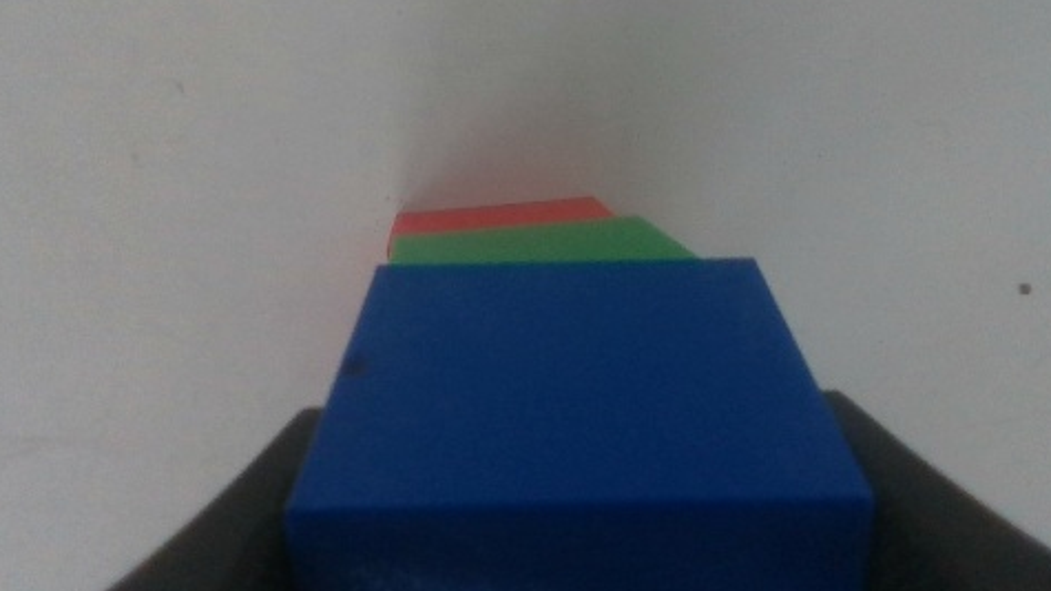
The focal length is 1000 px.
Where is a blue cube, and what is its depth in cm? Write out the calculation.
Pixel: (578, 468)
Edges: (315, 441), (844, 441)
Size in the image = 844 - 315 = 529 px
Physical size ~ 5.5 cm
Distance from the camera = focal length * physical size / size in the image = 1000 * 5.5 / 529 = 10.4 cm
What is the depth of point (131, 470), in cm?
24.0
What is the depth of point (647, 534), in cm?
9.3
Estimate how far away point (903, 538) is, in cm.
8.6
